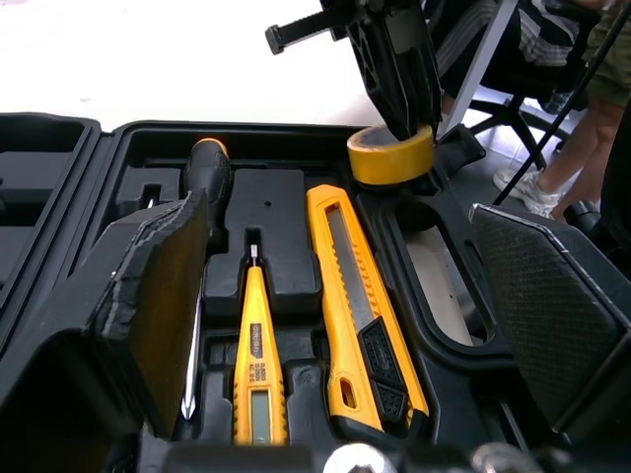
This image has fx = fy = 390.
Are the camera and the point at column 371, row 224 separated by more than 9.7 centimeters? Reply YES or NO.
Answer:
YES
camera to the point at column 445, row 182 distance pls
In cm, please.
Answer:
23 centimeters
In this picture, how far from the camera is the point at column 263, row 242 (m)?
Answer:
0.19 meters
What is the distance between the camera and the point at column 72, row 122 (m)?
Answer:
0.22 meters
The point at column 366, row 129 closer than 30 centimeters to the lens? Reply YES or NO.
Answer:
YES
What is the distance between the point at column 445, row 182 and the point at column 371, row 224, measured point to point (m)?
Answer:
0.06 meters
